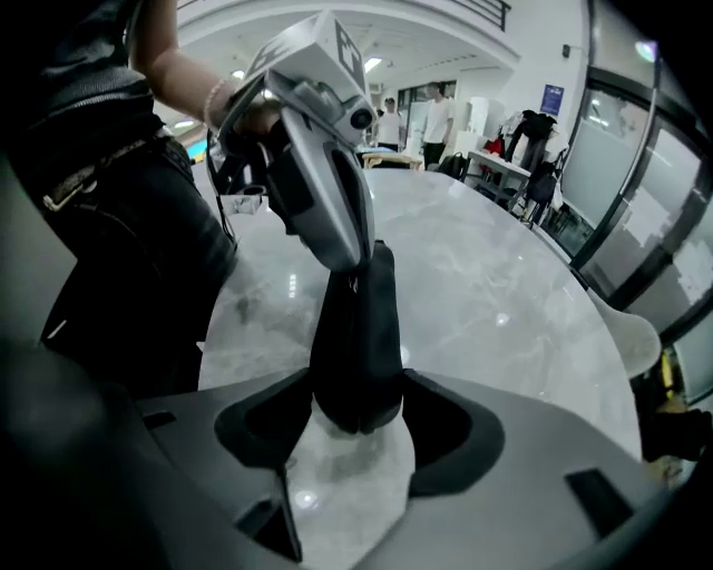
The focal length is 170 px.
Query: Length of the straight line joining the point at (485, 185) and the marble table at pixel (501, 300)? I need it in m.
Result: 2.178m
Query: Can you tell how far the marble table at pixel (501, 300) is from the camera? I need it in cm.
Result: 17.6cm
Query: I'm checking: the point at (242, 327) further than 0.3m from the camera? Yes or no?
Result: no
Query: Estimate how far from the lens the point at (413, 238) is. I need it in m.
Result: 0.252m
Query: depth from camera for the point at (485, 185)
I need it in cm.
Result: 145.2cm
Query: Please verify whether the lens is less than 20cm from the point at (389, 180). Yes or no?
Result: no
